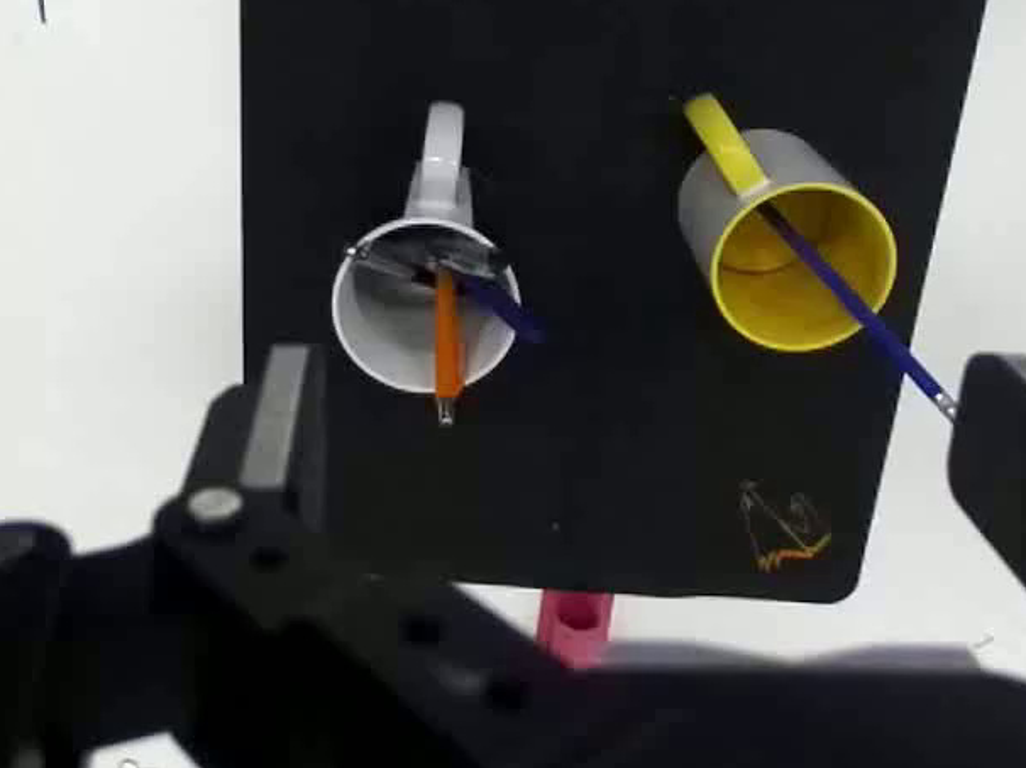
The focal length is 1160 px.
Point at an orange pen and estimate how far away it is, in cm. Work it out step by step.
Pixel: (444, 276)
Endpoints: (448, 425), (450, 269)
Span in the image = √((450 − 448)² + (425 − 269)²) = 156 px
True span ≈ 7.8 cm
Depth = focal length × true span / span in the image = 1160 × 7.8 / 156 = 58.0 cm
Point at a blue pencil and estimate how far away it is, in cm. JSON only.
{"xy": [798, 242], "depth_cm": 55.4}
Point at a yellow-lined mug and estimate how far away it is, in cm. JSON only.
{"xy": [759, 166], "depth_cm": 51.8}
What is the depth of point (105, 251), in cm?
64.2
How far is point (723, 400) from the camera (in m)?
0.656
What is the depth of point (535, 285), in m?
0.636
